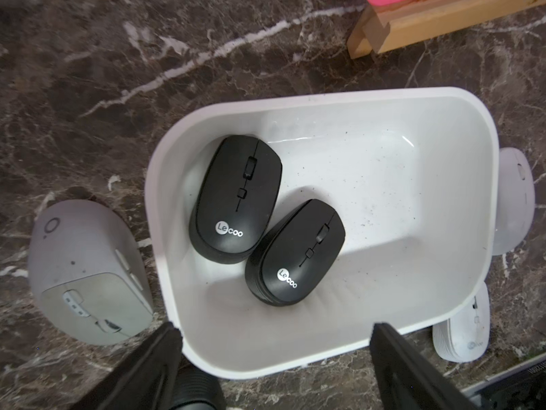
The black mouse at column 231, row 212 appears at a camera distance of 0.172 m.
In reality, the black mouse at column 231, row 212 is 0.056 m wide.
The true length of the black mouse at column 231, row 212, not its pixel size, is 0.094 m.
